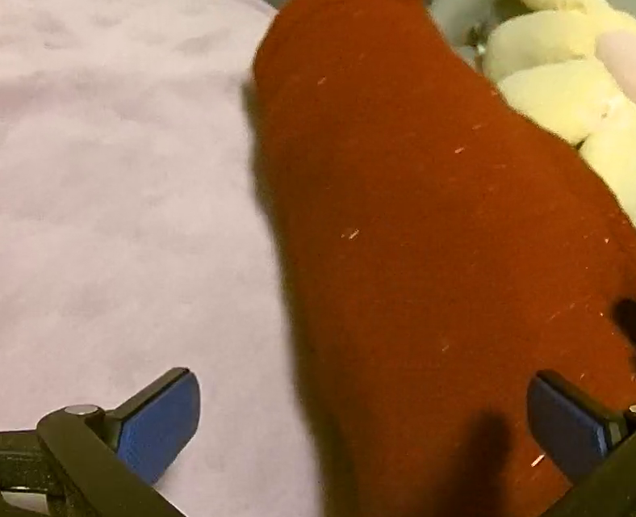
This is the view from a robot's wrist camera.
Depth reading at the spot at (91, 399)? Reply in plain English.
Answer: Depth: 19.5cm.
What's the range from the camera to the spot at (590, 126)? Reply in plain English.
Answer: It's about 72.9cm away.
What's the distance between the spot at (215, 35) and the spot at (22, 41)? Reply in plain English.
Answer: My estimate is 13.5cm.
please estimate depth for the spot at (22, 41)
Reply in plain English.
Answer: About 29.6cm from the camera.
